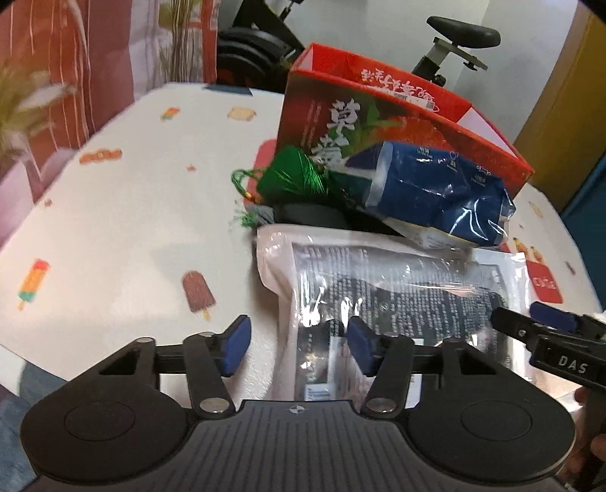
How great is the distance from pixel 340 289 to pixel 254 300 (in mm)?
75

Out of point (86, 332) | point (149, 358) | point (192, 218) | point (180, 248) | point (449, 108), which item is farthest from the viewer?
point (449, 108)

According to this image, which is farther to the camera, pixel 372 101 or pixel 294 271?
pixel 372 101

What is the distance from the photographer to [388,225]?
0.198 meters

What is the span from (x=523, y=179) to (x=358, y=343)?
1.019ft

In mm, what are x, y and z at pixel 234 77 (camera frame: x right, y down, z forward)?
(-208, -576, 770)

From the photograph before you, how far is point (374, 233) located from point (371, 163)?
0.174ft

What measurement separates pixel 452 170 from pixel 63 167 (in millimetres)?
424

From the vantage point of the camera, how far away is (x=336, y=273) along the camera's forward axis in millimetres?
176

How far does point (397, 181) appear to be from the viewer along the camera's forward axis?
16.9 centimetres

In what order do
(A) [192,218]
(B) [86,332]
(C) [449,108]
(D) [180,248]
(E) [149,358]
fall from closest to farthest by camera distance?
(E) [149,358]
(B) [86,332]
(D) [180,248]
(A) [192,218]
(C) [449,108]

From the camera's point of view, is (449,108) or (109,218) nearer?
(109,218)

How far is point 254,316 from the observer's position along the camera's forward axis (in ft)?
0.679

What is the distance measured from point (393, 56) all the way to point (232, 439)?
1.245 meters

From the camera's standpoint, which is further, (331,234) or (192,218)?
(192,218)

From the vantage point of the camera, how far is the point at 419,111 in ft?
0.752

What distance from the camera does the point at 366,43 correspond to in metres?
0.859

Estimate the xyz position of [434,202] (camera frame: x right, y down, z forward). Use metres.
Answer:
(0.097, -0.037, 0.183)

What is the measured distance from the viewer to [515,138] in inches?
22.60

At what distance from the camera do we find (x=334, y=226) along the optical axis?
0.685ft

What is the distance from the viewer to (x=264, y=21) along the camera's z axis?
63.1cm

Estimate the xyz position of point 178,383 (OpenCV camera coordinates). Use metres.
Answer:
(-0.081, 0.087, 0.164)

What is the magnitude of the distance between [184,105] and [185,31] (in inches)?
9.46
